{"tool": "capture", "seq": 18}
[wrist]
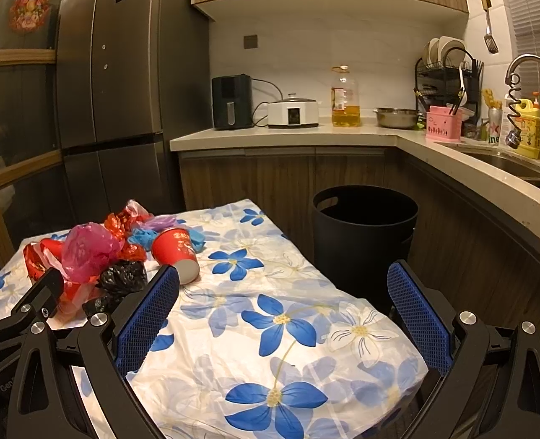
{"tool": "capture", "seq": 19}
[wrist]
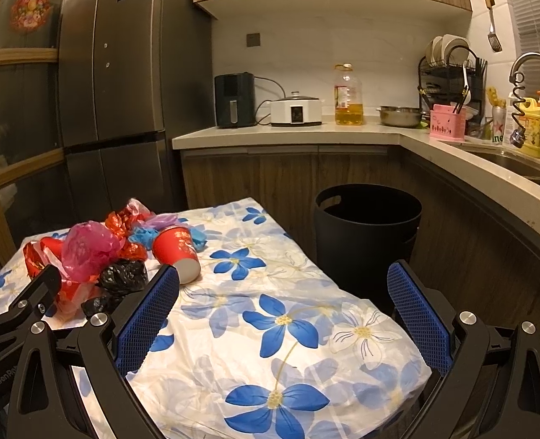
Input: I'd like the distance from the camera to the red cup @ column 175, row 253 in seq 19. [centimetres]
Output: 37.3 cm
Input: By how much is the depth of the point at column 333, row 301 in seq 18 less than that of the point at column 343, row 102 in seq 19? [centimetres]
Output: 82.6 cm
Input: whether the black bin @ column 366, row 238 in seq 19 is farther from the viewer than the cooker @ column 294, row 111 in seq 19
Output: no
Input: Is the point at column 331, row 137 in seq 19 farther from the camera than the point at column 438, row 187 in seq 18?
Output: yes
